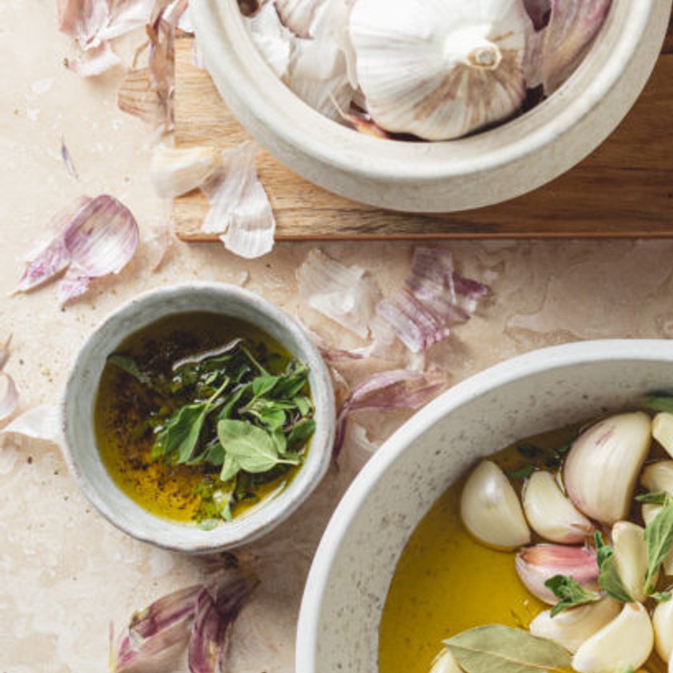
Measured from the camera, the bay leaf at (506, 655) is 61.8 centimetres away.
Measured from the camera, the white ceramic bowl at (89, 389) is 63.5 centimetres away.
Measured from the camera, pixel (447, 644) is 62.0 centimetres away.
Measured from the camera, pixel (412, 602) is 63.5 centimetres away.
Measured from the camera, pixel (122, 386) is 64.2 centimetres away.
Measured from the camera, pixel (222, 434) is 62.8 centimetres away.
